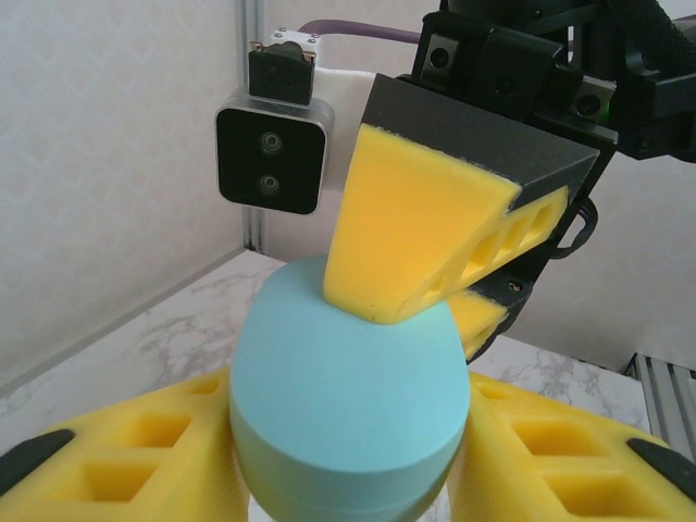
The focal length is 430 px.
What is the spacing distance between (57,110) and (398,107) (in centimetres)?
55.1

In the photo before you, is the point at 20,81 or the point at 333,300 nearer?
the point at 333,300

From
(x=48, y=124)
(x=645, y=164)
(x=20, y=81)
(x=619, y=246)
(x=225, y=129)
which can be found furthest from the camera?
(x=619, y=246)

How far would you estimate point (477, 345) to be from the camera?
137 millimetres

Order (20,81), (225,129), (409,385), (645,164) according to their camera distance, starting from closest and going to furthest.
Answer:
1. (409,385)
2. (225,129)
3. (20,81)
4. (645,164)

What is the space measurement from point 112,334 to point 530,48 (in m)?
0.646

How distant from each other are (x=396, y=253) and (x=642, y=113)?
15.4 centimetres

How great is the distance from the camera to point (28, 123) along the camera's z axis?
18.42 inches

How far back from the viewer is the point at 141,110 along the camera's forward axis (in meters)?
0.594

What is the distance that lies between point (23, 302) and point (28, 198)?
0.433ft

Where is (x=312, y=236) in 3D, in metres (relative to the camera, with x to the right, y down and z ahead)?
(-0.065, -0.049, 0.865)

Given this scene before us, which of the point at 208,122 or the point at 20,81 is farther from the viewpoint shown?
the point at 208,122

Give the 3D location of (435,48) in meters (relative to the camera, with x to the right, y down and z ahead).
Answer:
(0.028, -0.065, 0.129)

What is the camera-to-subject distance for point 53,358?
565 mm

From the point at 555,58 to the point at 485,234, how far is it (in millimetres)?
70

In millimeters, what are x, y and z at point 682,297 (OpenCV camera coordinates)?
(487, 53, 608)

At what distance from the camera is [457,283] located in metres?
0.086

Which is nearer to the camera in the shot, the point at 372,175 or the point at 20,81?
the point at 372,175

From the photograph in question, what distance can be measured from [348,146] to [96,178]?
0.522 metres

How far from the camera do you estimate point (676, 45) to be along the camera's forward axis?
157mm

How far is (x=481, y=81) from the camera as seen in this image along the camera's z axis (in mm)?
123

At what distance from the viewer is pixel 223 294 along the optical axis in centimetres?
72.0

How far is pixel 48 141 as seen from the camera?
0.493 metres
